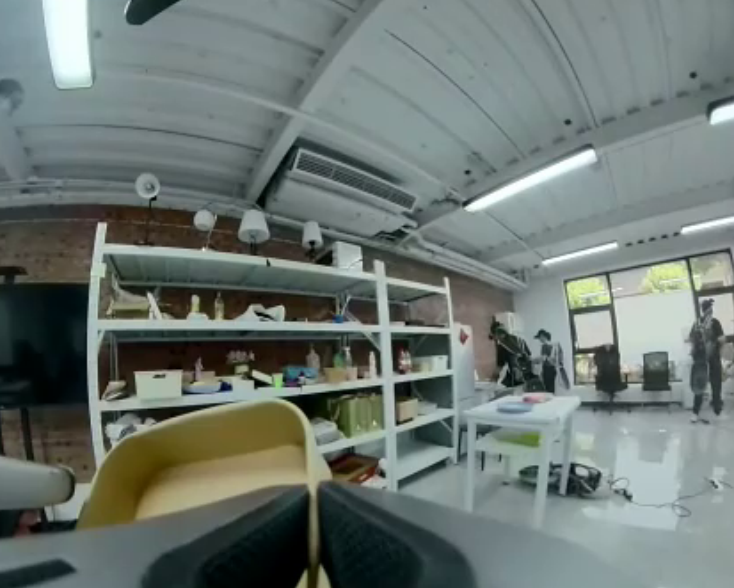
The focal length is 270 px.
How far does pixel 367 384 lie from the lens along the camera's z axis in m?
1.955

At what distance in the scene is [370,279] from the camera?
2.260m

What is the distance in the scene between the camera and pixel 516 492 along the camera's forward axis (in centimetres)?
178.3

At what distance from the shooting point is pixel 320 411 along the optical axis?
2.027 meters

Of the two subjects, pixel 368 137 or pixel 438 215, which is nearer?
pixel 368 137

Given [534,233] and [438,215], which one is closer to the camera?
[438,215]

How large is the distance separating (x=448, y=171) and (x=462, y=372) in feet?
6.916

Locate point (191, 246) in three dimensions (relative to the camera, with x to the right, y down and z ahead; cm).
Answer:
(-140.9, -45.3, 192.8)

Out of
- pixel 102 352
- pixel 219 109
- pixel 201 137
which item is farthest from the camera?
pixel 201 137

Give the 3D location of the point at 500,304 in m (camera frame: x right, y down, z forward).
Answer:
(2.792, 0.150, 5.569)

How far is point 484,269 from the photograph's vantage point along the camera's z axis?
175.90 inches

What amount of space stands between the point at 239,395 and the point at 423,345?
7.464ft

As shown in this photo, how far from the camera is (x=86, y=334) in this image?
3.226 ft

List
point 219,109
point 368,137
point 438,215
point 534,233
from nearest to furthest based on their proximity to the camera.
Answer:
1. point 219,109
2. point 368,137
3. point 438,215
4. point 534,233

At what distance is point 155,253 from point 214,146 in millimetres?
1154

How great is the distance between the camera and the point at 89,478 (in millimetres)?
946

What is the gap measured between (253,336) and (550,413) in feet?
7.237

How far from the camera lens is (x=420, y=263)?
12.842 feet

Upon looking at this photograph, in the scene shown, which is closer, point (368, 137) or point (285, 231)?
point (368, 137)

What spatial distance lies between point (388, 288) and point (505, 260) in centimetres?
321.5

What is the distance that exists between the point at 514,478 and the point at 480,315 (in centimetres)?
316.5

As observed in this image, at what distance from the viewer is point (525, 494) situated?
173.4 cm

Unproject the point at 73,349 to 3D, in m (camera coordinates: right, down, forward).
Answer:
(-1.590, 0.217, 0.917)
